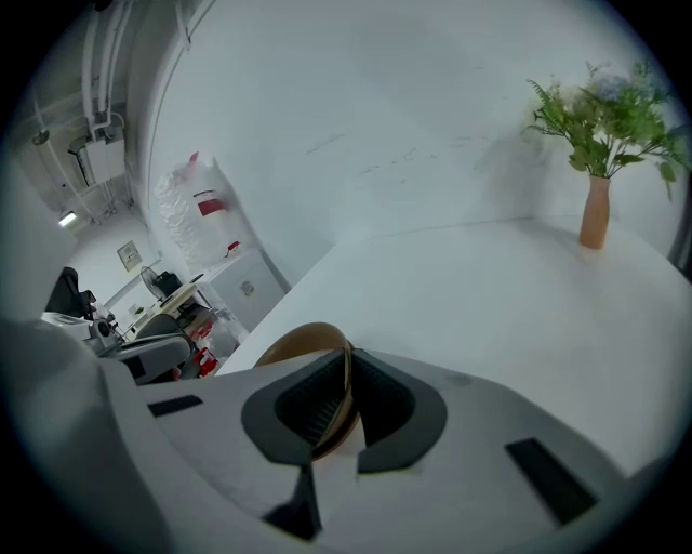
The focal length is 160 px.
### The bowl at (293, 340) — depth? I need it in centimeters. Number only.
14.9

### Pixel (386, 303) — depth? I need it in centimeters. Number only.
24.2

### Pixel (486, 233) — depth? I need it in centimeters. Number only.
30.0

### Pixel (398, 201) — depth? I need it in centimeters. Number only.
40.8

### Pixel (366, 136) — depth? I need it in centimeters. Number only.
34.0

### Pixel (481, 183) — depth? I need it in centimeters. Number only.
29.5

